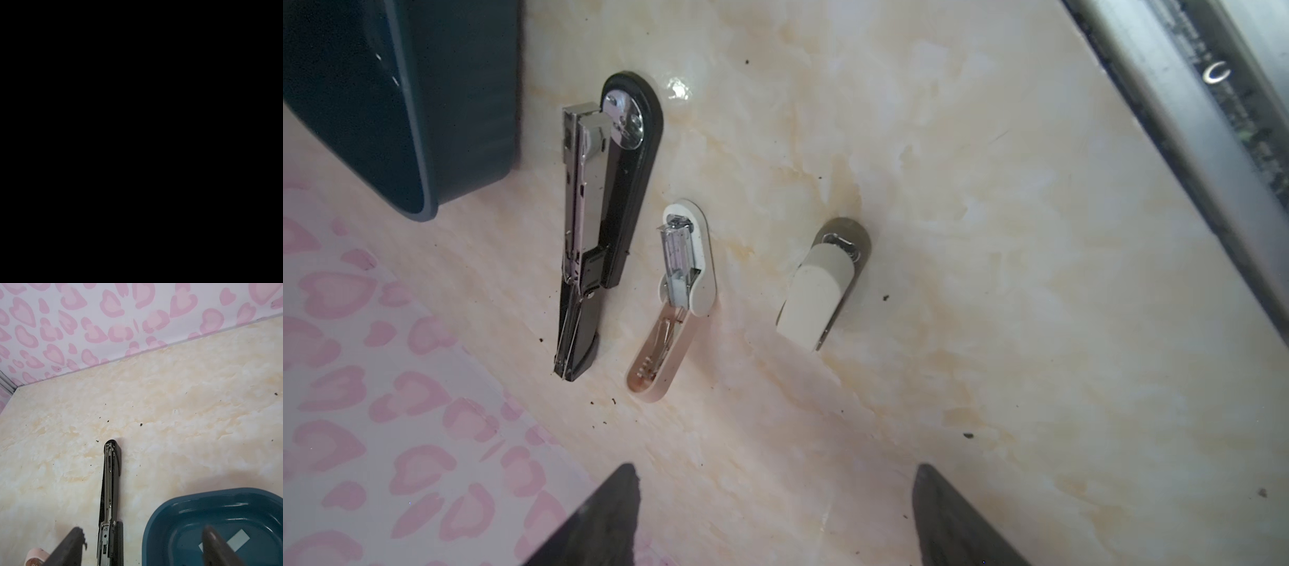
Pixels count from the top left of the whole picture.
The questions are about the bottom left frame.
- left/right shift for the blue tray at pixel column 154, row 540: 2 centimetres to the right.
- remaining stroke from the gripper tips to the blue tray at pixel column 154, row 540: 8 centimetres.
